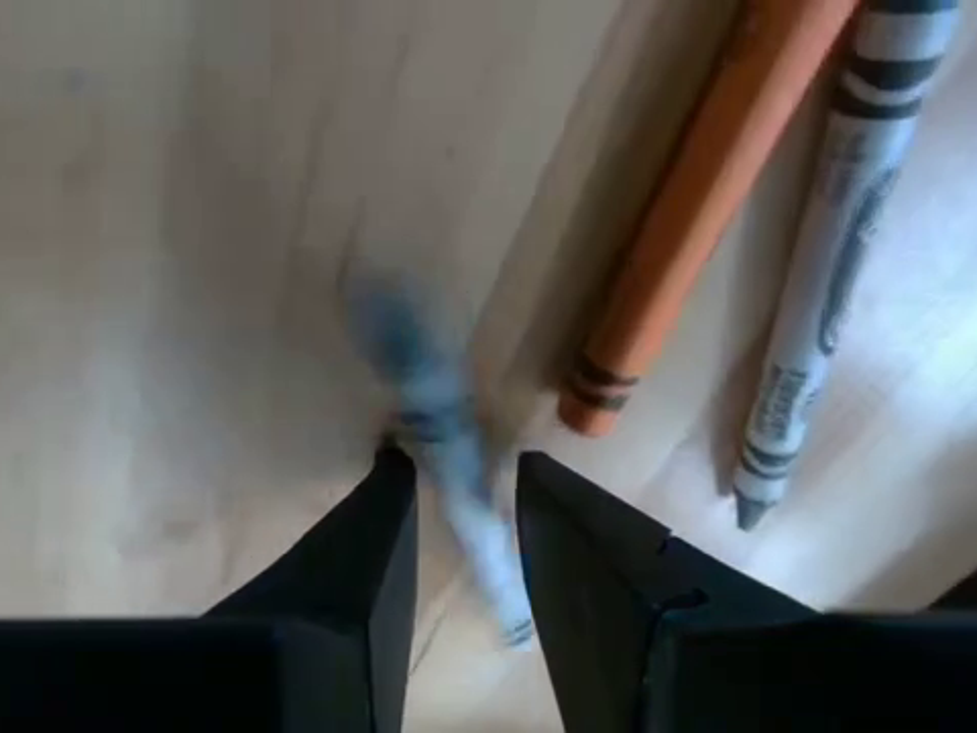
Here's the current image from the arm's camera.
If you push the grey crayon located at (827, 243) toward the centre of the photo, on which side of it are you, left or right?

right

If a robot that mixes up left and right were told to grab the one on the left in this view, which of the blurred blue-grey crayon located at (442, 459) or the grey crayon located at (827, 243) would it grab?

the grey crayon

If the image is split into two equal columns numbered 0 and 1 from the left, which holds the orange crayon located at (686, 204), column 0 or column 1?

column 1

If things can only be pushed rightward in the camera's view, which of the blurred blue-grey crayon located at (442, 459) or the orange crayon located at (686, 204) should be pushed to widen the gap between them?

the orange crayon

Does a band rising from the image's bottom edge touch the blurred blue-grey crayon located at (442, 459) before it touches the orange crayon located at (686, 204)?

yes

